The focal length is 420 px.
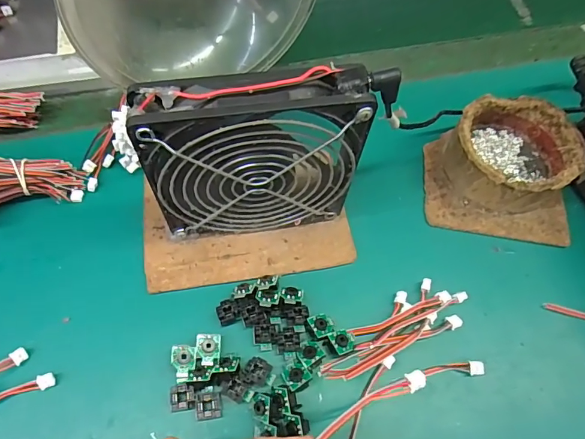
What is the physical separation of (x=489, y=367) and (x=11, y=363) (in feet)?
0.960

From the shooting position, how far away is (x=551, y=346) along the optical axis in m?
0.276

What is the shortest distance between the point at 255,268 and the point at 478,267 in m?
0.156

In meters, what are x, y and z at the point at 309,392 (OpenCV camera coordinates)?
(0.010, 0.105, 0.253)

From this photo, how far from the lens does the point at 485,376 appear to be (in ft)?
0.866

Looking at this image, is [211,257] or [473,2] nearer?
[211,257]

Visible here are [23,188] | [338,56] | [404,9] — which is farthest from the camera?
[404,9]

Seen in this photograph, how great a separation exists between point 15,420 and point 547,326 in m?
0.336

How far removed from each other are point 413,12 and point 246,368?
15.05 inches

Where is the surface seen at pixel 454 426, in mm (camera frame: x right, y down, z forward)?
(95, 122, 249)

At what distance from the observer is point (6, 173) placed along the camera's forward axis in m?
0.276

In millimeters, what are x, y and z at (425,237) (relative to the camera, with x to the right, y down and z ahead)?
(96, 13, 305)

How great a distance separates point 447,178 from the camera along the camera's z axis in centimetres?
32.4

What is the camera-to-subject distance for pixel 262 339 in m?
0.258

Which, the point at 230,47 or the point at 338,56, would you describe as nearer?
the point at 230,47

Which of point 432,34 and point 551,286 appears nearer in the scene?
point 551,286

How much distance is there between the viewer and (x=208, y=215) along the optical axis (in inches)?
10.35

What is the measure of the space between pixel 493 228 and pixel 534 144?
8.6cm

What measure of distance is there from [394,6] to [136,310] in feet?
1.254

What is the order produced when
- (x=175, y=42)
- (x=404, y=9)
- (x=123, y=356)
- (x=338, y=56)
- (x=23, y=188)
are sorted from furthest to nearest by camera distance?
(x=404, y=9) > (x=338, y=56) > (x=175, y=42) > (x=23, y=188) > (x=123, y=356)

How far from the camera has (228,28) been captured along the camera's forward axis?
336 millimetres

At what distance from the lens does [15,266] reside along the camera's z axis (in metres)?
0.277

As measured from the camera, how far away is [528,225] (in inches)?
12.27
